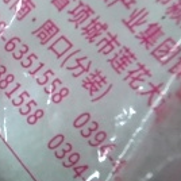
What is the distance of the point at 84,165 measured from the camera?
65 mm

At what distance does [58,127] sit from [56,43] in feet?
0.06

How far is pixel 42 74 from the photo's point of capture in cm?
6.8

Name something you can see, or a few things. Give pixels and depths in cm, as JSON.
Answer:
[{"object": "bag", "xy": [104, 87], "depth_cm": 6.5}]

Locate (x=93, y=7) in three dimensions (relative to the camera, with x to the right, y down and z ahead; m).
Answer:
(0.000, -0.018, 0.066)

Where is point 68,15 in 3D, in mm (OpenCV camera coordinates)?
(-5, -17, 67)

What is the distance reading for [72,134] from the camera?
66 millimetres

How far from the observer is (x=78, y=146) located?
66mm

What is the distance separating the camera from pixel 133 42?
2.53 inches

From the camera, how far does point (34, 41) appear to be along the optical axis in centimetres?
6.9

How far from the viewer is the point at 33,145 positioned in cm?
6.7

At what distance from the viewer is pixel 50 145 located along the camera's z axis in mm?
67
